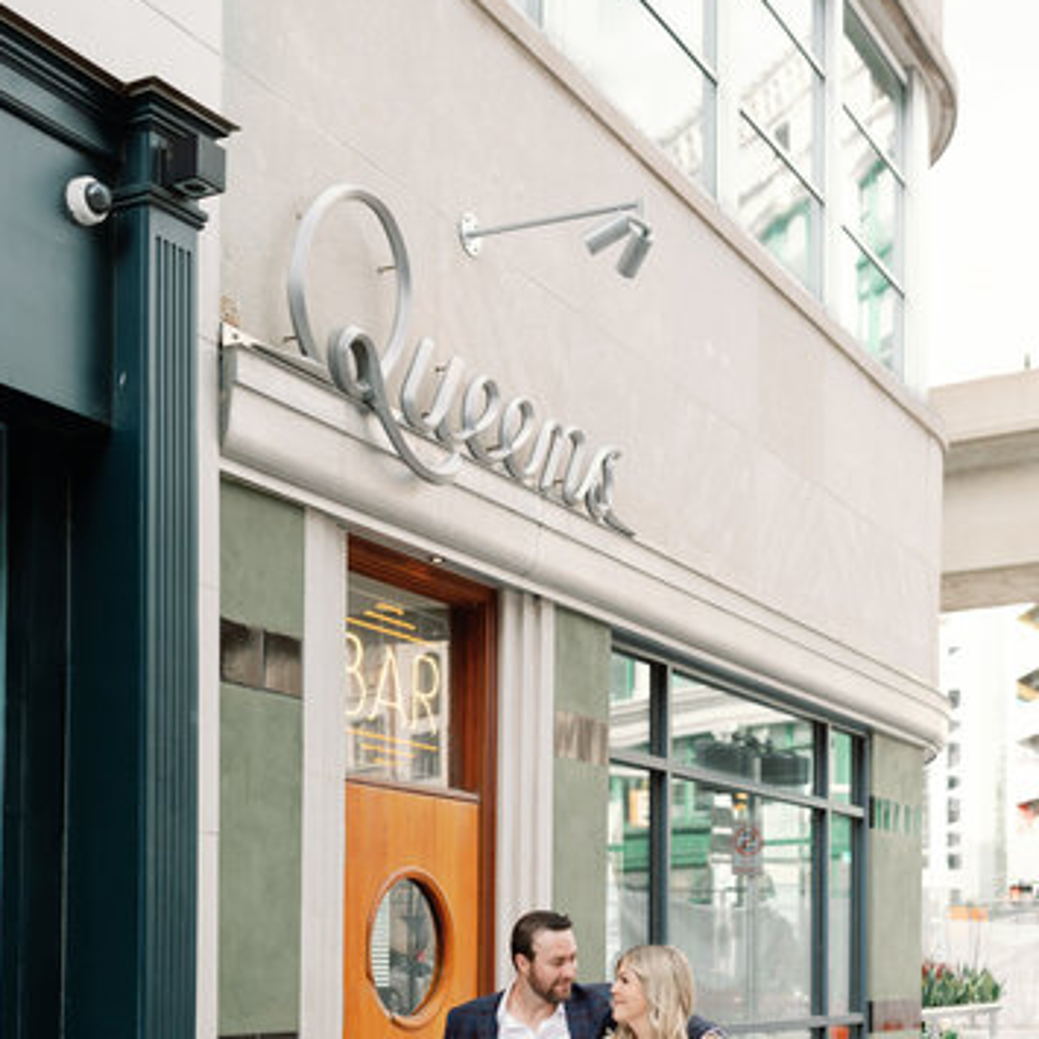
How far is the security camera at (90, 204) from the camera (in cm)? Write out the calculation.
Opposite edges: (87, 175), (87, 228)
True size ≈ 15.7 cm
Size in the image = 228 - 175 = 53 px
Focal length ≈ 1960 px
Distance = focal length × true size / size in the image = 1960 × 15.7 / 53 = 580.6 cm
